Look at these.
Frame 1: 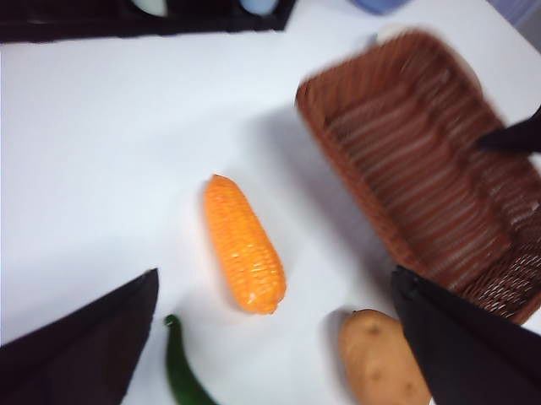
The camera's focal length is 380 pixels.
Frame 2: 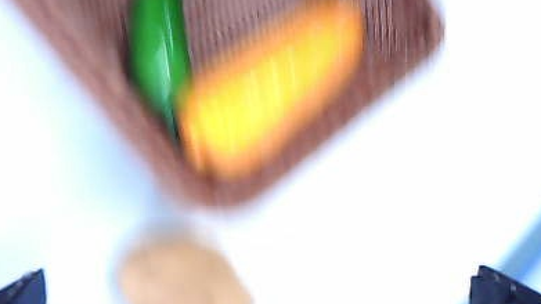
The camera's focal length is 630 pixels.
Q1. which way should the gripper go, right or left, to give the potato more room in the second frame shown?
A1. Right

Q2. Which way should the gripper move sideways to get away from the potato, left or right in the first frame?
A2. Left

